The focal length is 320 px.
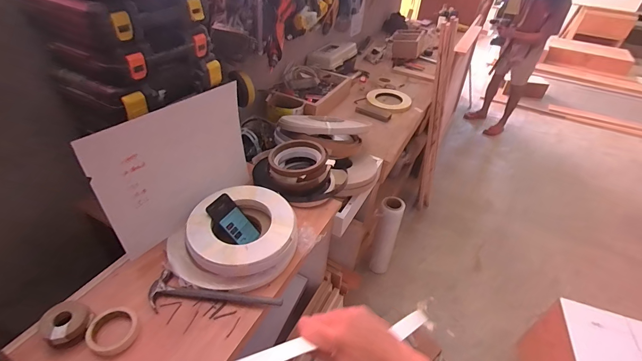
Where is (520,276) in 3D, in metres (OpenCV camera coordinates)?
(1.188, 0.576, 1.938)

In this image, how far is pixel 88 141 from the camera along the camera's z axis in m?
0.645

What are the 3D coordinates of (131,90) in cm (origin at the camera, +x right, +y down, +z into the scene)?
(-43.8, -20.8, 73.8)

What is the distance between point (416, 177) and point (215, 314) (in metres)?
2.093

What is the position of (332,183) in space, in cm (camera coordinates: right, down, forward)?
(3.9, 1.1, 111.3)

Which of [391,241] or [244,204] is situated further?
[391,241]

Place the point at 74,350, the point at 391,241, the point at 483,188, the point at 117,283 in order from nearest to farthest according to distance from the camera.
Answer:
the point at 74,350, the point at 117,283, the point at 391,241, the point at 483,188

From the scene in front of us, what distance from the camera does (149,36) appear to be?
71.3cm

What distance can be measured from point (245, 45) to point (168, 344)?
1.009 meters

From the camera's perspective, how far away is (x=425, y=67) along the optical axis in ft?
7.496

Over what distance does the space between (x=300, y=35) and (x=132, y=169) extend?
3.975 ft

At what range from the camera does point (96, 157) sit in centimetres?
68.0

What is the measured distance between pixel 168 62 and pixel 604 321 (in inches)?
72.67

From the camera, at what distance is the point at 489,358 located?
5.227 feet

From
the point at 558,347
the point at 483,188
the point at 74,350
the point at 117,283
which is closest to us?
the point at 74,350

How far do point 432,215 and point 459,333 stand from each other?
0.914 metres

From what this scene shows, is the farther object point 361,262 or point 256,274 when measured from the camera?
point 361,262

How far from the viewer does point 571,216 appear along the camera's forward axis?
2.159 meters

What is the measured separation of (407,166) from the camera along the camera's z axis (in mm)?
2347

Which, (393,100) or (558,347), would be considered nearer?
(558,347)

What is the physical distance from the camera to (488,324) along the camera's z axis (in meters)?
1.710

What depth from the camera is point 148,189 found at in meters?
0.810

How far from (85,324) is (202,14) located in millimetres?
778
